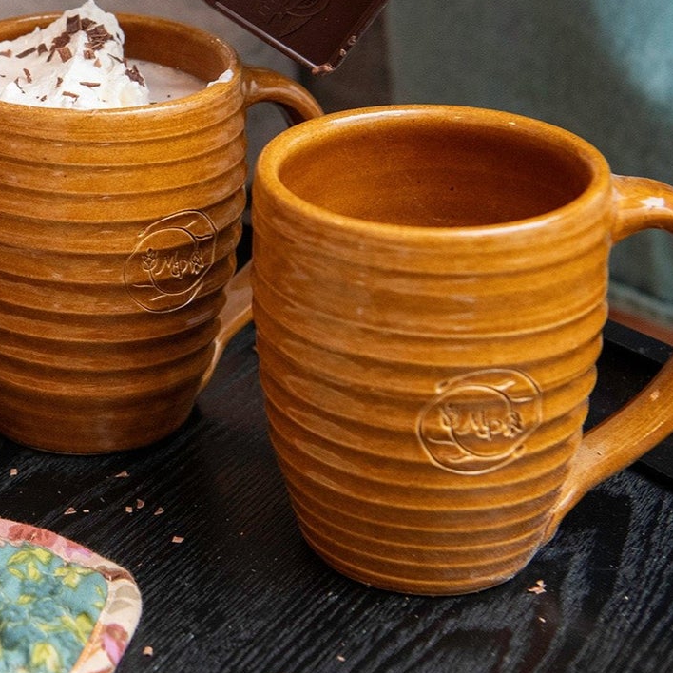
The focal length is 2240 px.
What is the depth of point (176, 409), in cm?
64.7
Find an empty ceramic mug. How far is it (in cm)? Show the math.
Location: (458, 334)
Opposite edges: (413, 589), (491, 115)
Size in the image = √((491 - 413)² + (589 - 115)²) = 480 px
Physical size ≈ 12.0 cm
Distance = focal length × physical size / size in the image = 2240 × 12.0 / 480 = 56.0 cm
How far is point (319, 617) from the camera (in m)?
0.57
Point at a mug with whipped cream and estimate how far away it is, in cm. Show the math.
Location: (90, 217)
Opposite edges: (82, 451), (98, 11)
Size in the image = √((98 - 82)² + (451 - 11)²) = 440 px
Physical size ≈ 12.2 cm
Distance = focal length × physical size / size in the image = 2240 × 12.2 / 440 = 62.1 cm
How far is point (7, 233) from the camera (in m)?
0.61
